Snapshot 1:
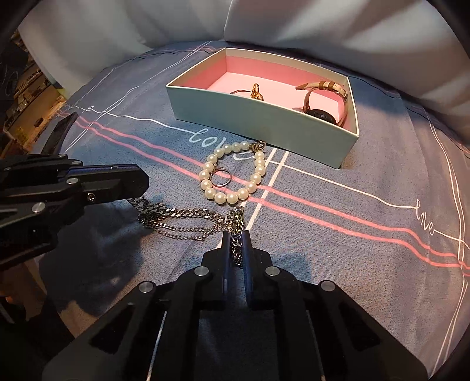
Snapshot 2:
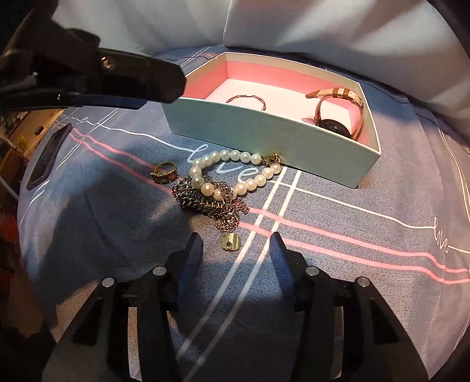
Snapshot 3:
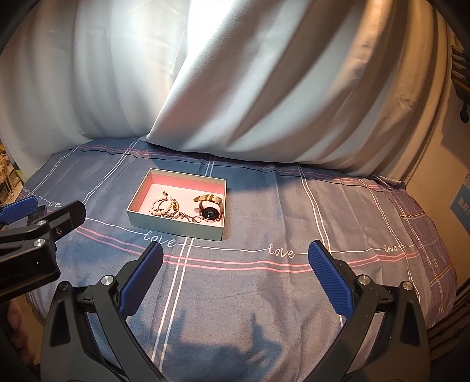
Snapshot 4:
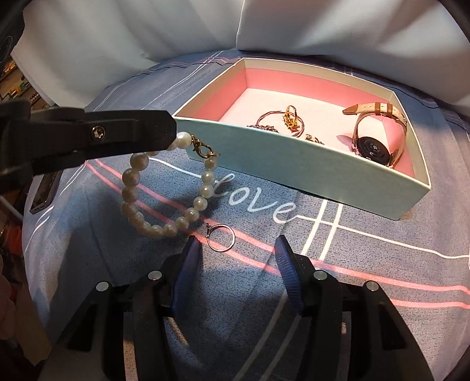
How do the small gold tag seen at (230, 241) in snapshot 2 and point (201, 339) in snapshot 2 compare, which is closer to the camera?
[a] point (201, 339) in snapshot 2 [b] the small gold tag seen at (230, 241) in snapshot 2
a
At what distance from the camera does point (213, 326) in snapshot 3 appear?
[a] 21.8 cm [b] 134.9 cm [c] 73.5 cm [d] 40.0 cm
a
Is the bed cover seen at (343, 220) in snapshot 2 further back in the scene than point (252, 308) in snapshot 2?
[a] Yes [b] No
a
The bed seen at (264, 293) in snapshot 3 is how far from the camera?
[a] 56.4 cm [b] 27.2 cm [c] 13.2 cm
b
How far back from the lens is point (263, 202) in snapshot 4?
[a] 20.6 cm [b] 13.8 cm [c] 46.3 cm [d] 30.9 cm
b
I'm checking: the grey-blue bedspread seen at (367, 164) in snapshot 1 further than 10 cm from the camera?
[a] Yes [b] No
a
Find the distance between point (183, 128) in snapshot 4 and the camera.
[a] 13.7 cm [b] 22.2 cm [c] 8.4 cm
a
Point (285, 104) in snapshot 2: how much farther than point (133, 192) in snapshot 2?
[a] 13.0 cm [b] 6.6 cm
b
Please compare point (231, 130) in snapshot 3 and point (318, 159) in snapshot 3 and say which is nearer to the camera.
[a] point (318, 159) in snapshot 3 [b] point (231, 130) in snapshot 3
b
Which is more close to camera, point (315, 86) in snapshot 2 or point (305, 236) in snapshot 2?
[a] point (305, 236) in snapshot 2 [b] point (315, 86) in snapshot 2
a
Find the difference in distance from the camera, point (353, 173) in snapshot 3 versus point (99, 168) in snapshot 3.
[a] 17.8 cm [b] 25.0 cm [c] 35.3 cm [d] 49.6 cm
a
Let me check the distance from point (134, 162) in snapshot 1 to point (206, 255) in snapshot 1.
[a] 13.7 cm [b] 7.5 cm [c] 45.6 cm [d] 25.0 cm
a
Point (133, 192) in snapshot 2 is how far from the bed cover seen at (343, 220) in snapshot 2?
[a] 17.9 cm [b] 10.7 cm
a
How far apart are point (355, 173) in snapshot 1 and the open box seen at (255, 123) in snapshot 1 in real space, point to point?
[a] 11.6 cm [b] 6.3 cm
a
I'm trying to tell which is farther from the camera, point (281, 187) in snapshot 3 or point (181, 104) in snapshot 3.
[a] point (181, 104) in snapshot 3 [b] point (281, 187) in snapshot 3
b
